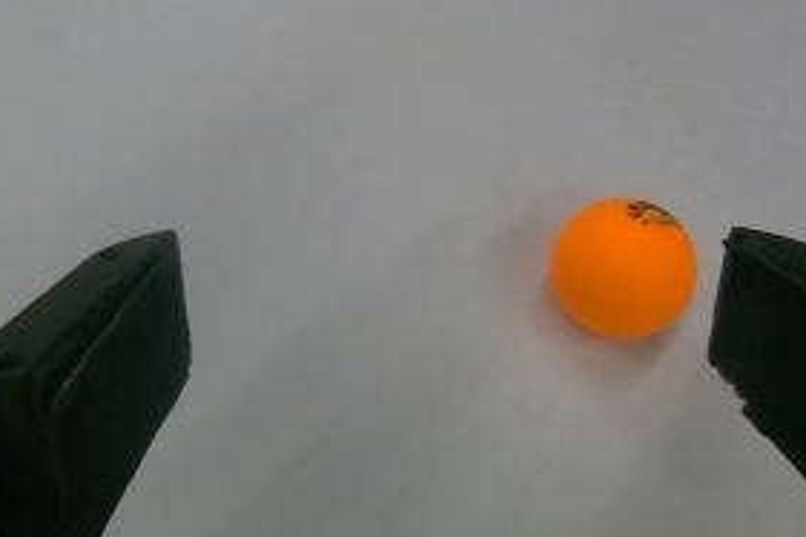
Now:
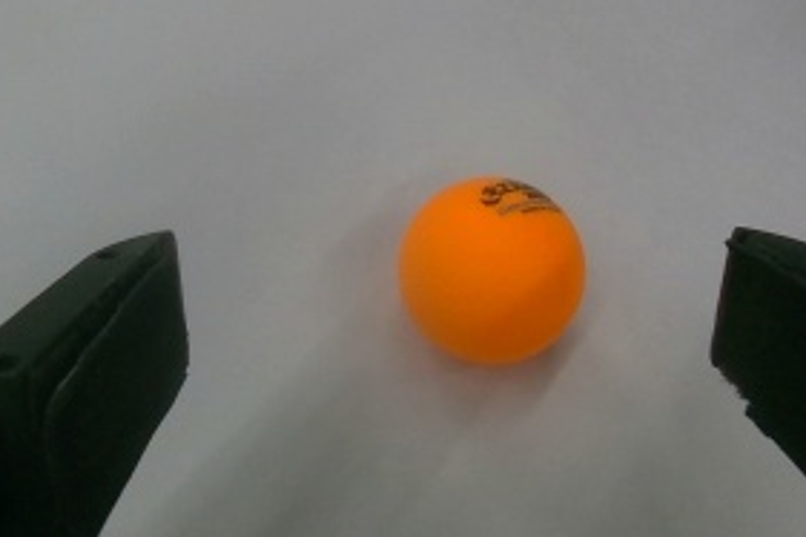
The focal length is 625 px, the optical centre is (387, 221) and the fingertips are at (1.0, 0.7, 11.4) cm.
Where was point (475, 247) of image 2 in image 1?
[616, 248]
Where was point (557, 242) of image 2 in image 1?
[677, 249]
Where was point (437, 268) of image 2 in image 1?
[584, 262]
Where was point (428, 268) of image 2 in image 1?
[577, 262]
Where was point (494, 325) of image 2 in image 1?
[628, 307]
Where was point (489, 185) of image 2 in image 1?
[630, 203]
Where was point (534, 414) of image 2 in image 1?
[641, 385]
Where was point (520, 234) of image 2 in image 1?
[652, 240]
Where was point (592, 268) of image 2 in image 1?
[702, 270]
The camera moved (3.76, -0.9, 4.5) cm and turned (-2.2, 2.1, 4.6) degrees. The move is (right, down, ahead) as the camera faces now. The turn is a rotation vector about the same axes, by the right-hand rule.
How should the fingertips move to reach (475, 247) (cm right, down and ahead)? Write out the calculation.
Same point in image 1: (616, 248)
Lens distortion: small
Corrected for the turn = (616, 248) rotated by (2.2, -2.1, -4.6) degrees = (591, 207)
Disparity in x = 591 - 475 = 116 px
Pixels from centre = 591 - 387 = 204 px
Depth = (focal length · move right - pixels from centre · move ahead) / disparity = (625 · 3.76 - 204 · 4.5) / 116 = (2350 - 918) / 116 = 1432 / 116 = 12.3 cm
Right of the camera = (x - centre x) · depth / focal length = (475 - 387) · 12.3 / 625 = 1.7 cm
Down from the camera = (y - centre y) · depth / focal length = (247 - 221) · 12.3 / 625 = 0.5 cm
From the fingertips = (right, down, depth) - fingertips = (1.7, 0.5, 12.3) - (1.0, 0.7, 11.4) = (0.7, -0.2, 0.9) cm
Between the fingers? maybe
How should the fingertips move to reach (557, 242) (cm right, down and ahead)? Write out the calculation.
Same point in image 1: (677, 249)
Lens distortion: small
Corrected for the turn = (677, 249) rotated by (2.2, -2.1, -4.6) degrees = (650, 203)
Disparity in x = 650 - 557 = 93 px
Pixels from centre = 650 - 387 = 263 px
Depth = (focal length · move right - pixels from centre · move ahead) / disparity = (625 · 3.76 - 263 · 4.5) / 93 = (2350 - 1183.5) / 93 = 1166.5 / 93 = 12.5 cm
Right of the camera = (x - centre x) · depth / focal length = (557 - 387) · 12.5 / 625 = 3.4 cm
Down from the camera = (y - centre y) · depth / focal length = (242 - 221) · 12.5 / 625 = 0.4 cm
From the fingertips = (right, down, depth) - fingertips = (3.4, 0.4, 12.5) - (1.0, 0.7, 11.4) = (2.4, -0.3, 1.1) cm
Between the fingers? maybe
